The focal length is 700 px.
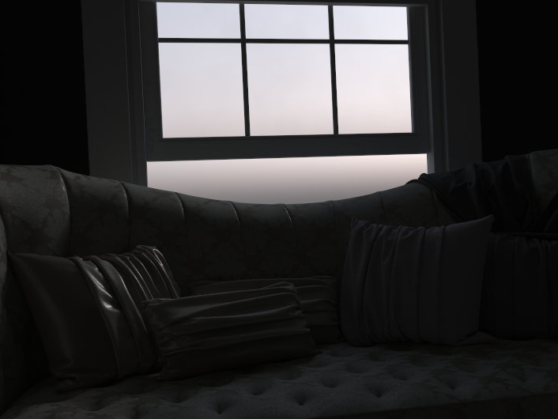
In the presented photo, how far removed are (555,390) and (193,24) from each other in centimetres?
228

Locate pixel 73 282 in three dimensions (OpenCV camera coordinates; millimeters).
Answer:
(-624, 223, 2176)

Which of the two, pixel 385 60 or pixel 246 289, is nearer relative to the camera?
pixel 246 289

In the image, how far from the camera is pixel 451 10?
337 centimetres

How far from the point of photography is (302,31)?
3.36 metres

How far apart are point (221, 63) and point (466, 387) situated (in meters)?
2.01

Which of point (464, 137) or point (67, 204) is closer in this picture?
point (67, 204)

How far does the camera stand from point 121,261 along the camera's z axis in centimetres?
233

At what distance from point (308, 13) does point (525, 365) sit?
205 centimetres

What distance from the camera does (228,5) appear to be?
331 cm

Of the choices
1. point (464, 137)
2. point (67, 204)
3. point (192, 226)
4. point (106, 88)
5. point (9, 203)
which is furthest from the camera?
point (464, 137)

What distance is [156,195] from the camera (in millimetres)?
2698

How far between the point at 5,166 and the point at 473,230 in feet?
5.32

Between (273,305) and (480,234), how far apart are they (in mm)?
776

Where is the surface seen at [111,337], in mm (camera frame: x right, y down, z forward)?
(-494, 379, 2103)

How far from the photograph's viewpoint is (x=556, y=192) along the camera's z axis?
2625 millimetres

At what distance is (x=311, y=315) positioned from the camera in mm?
2451

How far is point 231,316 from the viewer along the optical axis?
7.04ft

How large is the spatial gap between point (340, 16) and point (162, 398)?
216cm

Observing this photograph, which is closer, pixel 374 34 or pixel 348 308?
pixel 348 308

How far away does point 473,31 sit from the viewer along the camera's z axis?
3381 millimetres

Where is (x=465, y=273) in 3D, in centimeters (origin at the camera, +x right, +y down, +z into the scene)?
(64, 22, 237)

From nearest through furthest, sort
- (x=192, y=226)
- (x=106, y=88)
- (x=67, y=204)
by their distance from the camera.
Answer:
(x=67, y=204) < (x=192, y=226) < (x=106, y=88)
